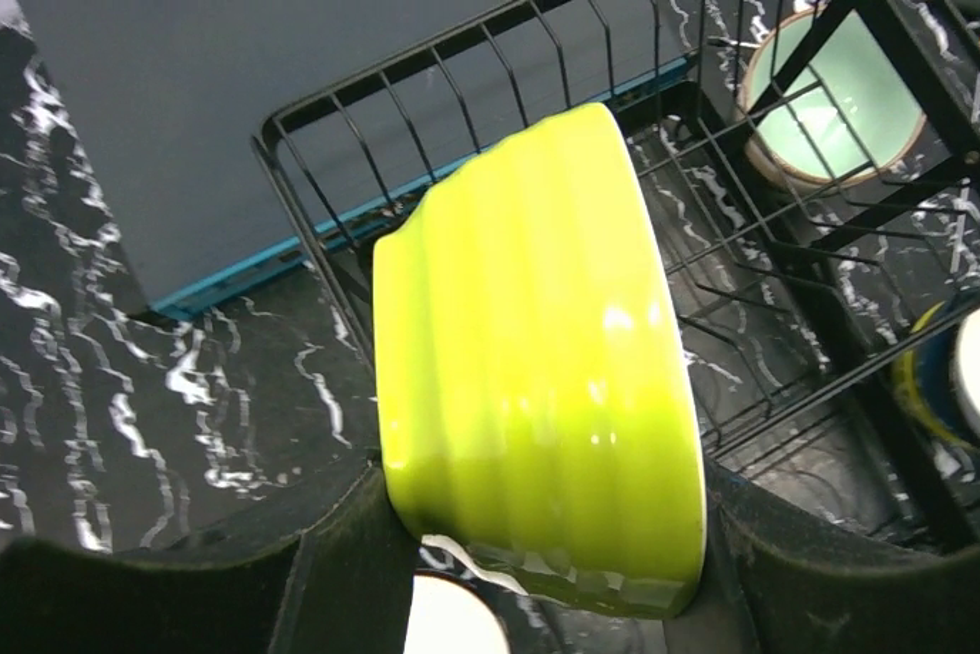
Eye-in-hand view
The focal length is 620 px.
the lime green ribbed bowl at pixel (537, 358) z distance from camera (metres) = 0.093
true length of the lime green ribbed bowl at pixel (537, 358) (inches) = 3.3
